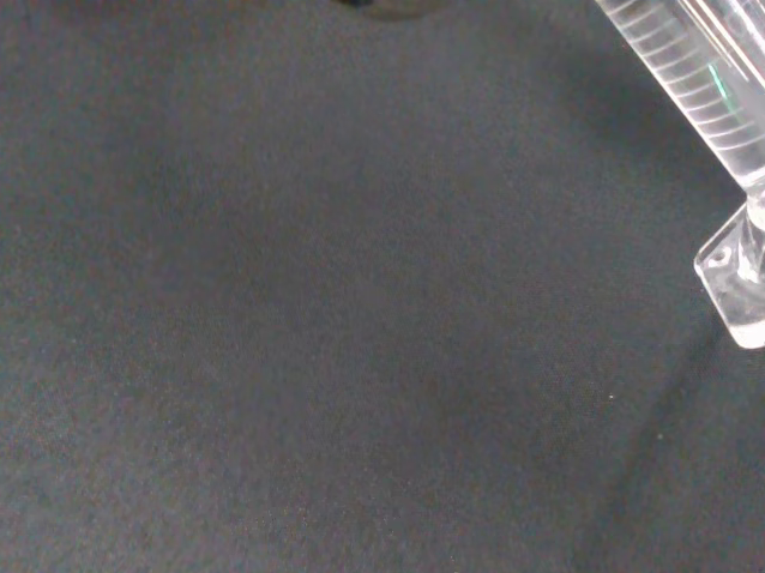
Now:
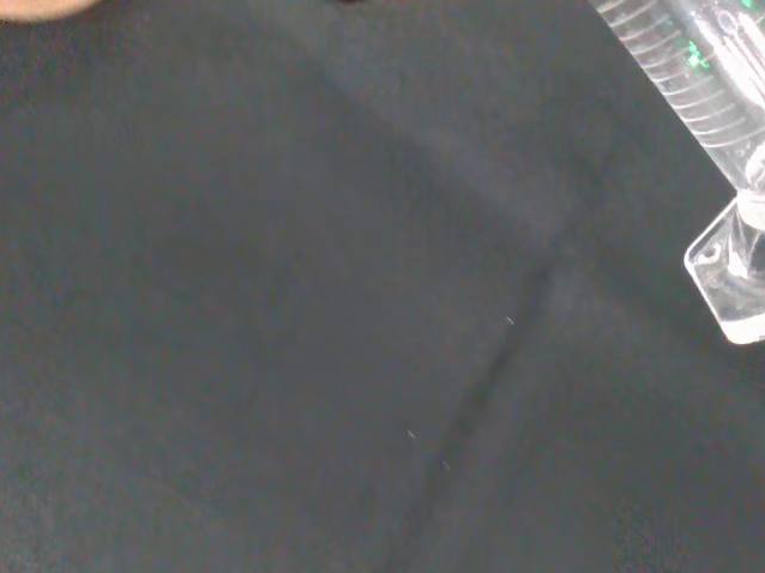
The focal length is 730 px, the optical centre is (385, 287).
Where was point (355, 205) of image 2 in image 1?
[529, 132]
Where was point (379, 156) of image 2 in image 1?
[557, 74]
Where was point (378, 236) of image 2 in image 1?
[558, 166]
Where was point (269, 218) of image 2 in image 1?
[429, 154]
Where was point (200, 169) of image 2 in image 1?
[354, 106]
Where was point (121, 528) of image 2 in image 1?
[279, 488]
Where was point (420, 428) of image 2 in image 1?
[621, 392]
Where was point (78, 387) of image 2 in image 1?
[235, 337]
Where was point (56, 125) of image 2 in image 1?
[212, 73]
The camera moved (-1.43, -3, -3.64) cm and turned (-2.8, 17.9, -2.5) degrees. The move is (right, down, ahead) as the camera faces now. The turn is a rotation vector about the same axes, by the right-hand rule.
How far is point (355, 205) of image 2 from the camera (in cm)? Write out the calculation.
Match in image 1: (529, 132)
Lens distortion: small
With the camera's turn undone = (529, 132) rotated by (2.8, -17.9, 2.5) degrees = (306, 98)
Shift in y = 98 - 205 = -107 px
Pixels from centre = 98 - 287 = -189 px
Depth = (focal length * move down - pixels from centre * move ahead) / shift = (730 * (-3) - (-189) * (-3.64)) / (-107) = (-2190 - 687.96) / (-107) = -2877.96 / (-107) = 26.9 cm
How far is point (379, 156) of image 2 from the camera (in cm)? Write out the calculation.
Match in image 1: (557, 74)
Lens distortion: small
With the camera's turn undone = (557, 74) rotated by (2.8, -17.9, 2.5) degrees = (336, 43)
Shift in y = 43 - 156 = -113 px
Pixels from centre = 43 - 287 = -244 px
Depth = (focal length * move down - pixels from centre * move ahead) / shift = (730 * (-3) - (-244) * (-3.64)) / (-113) = (-2190 - 888.16) / (-113) = -3078.16 / (-113) = 27.2 cm
